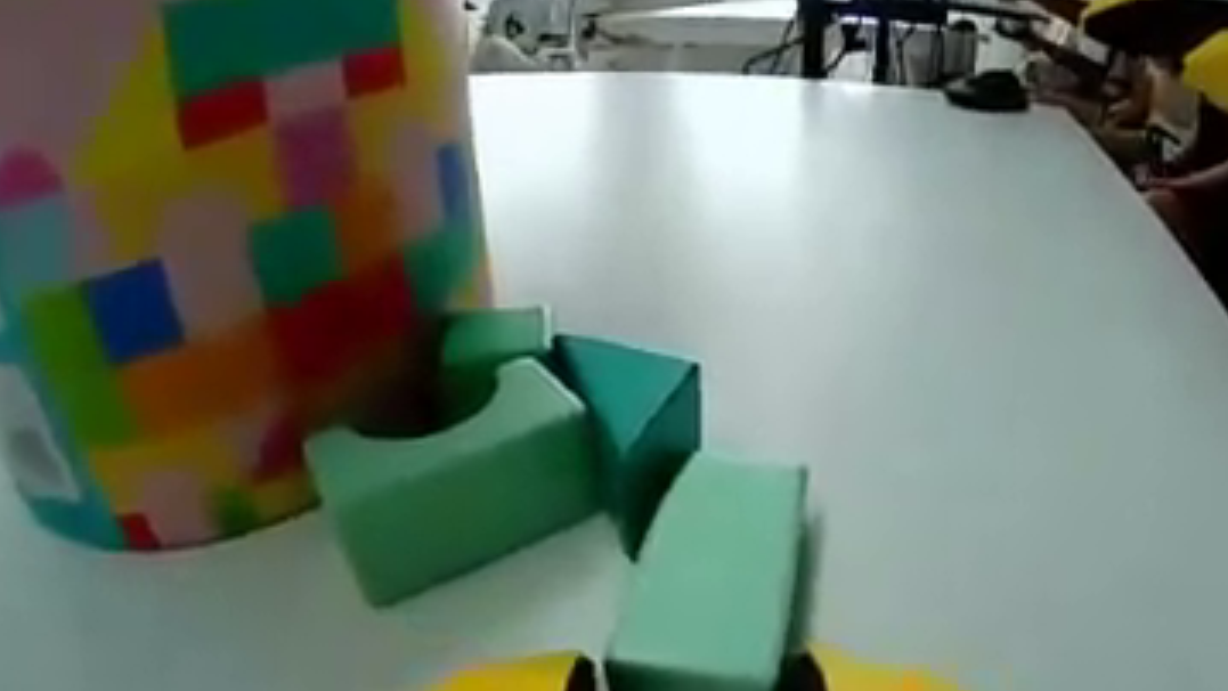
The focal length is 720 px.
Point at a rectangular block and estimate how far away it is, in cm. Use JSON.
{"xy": [702, 627], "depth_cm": 11.9}
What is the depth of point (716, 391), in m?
0.213
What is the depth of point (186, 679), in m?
0.116
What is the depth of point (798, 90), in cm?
67.8
